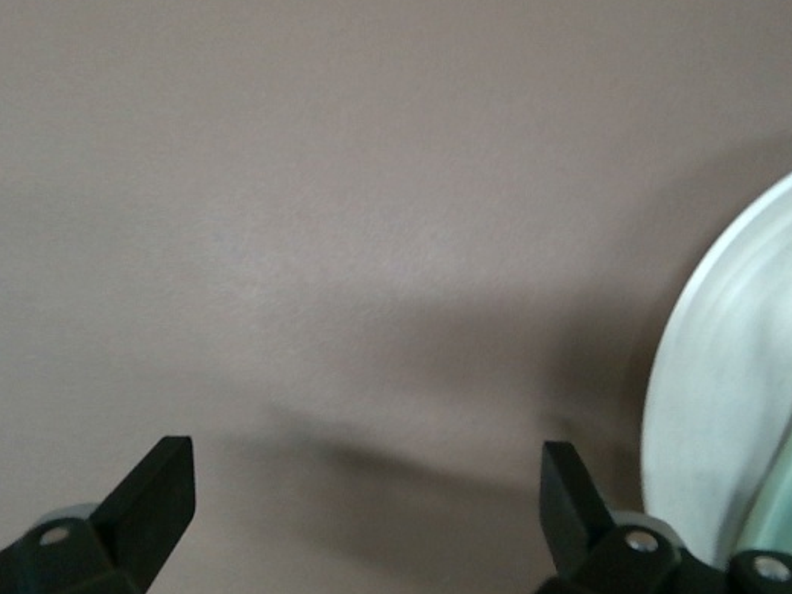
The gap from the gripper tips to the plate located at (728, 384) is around 4.7 inches.
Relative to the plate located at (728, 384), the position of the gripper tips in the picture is lower.
